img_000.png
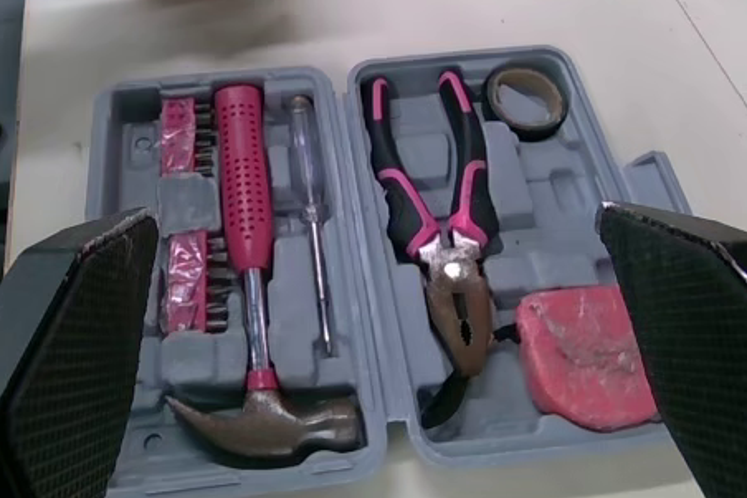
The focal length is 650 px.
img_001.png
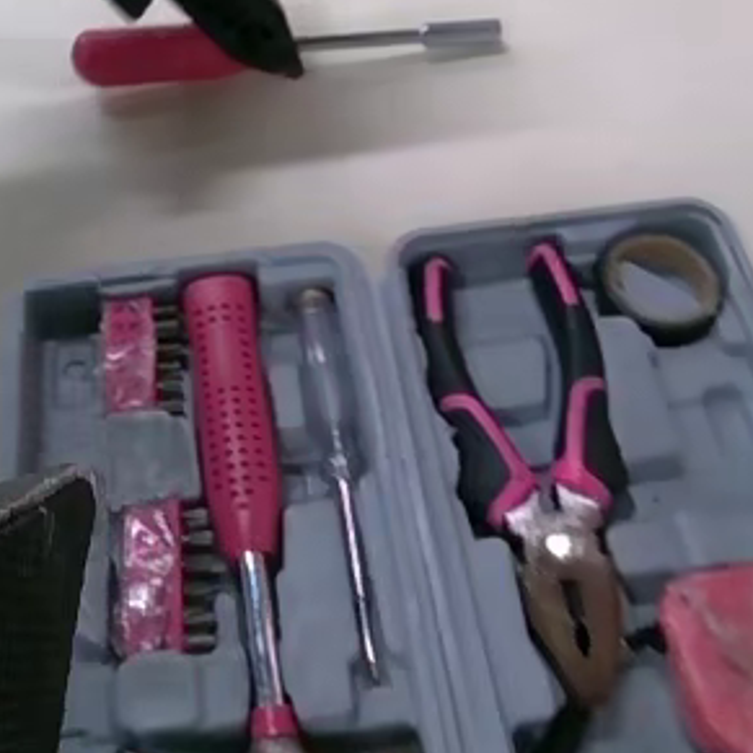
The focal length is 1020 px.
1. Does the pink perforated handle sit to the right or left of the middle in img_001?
Left.
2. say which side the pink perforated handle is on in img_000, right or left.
Left.
